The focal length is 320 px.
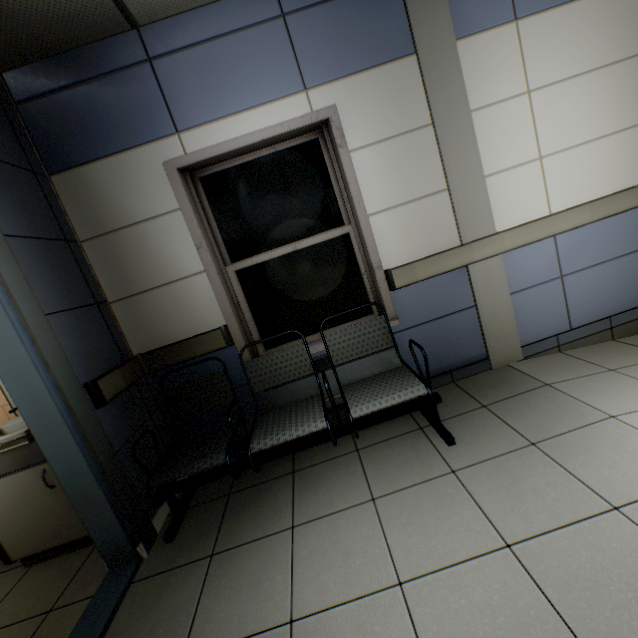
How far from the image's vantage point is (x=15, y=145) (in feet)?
7.01

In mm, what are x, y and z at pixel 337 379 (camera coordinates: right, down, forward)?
(144, 469, 2482)

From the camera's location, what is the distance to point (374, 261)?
8.55 feet

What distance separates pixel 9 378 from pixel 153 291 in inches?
41.0

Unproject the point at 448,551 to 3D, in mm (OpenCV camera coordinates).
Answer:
(589, 1062, 1455)

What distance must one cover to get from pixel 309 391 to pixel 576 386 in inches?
77.2

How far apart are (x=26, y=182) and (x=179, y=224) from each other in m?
0.95

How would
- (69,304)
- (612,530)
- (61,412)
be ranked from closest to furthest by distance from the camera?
(612,530) < (61,412) < (69,304)

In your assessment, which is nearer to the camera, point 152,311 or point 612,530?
point 612,530

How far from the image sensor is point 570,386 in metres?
2.30

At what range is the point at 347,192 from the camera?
8.43 feet

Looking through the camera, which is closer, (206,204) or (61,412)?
(61,412)

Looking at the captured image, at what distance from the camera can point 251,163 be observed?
102 inches

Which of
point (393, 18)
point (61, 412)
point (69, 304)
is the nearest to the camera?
point (61, 412)

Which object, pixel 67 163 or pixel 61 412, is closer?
pixel 61 412

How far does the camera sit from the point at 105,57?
88.3 inches

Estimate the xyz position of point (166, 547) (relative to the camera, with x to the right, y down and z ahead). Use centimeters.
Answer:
(-98, 147, 205)

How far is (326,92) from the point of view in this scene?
2379mm

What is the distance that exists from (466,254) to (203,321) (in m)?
2.22

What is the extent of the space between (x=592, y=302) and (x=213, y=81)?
11.8 feet

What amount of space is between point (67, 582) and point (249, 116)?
3394 millimetres

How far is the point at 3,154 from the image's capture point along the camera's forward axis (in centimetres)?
201

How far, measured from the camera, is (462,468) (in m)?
1.89
